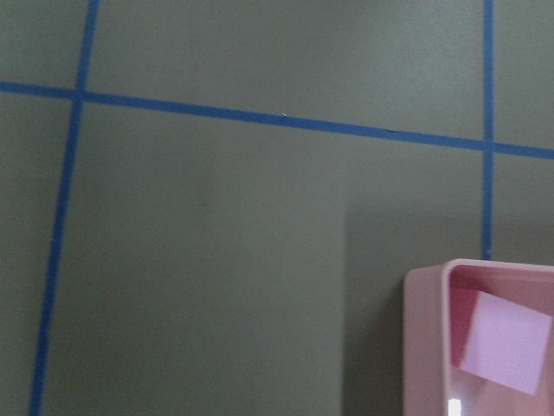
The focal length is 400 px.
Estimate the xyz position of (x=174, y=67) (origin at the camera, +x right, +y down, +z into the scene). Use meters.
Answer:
(-0.100, -0.139, 0.392)

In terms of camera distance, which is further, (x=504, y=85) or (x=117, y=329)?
(x=504, y=85)

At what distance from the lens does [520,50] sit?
41.1 cm

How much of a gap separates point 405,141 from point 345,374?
8.98 inches

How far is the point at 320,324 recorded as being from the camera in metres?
0.37

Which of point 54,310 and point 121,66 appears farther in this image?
point 121,66

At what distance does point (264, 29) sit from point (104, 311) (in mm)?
311

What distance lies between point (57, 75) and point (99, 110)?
0.05 meters

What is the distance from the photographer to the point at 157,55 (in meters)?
0.39

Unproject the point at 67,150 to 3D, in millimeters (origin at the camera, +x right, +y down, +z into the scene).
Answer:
(-196, -56, 377)

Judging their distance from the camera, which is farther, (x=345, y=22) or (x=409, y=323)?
(x=345, y=22)

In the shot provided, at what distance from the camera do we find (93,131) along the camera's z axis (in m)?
0.38

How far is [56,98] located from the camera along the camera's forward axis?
382 mm

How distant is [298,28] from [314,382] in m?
0.34

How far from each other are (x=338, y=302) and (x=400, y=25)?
0.28 m

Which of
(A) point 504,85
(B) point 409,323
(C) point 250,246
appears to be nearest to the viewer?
(B) point 409,323

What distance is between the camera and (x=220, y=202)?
0.38 meters

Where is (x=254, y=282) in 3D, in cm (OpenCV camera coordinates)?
(-2.1, 6.7, 37.4)

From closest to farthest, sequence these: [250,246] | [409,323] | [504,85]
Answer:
[409,323], [250,246], [504,85]

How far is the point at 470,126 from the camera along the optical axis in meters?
0.40

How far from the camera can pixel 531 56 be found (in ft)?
1.35

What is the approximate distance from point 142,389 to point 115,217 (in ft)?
0.52

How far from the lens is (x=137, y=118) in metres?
0.38
